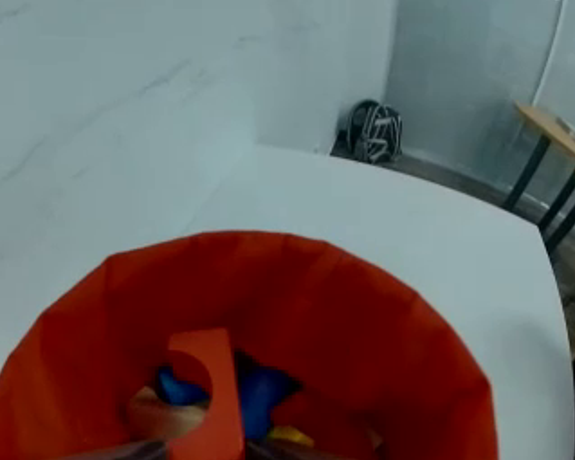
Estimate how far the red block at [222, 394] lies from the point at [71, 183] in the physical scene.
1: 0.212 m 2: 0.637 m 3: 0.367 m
1
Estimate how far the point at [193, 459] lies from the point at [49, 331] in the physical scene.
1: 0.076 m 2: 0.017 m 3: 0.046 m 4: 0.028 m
1
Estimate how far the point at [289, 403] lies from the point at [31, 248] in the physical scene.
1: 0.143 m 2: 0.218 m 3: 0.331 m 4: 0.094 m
2
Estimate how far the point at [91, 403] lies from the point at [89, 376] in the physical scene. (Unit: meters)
0.013 m
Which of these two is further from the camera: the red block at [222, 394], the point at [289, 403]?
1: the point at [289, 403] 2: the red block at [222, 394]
1
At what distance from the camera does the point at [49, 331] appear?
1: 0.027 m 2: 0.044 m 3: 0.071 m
3
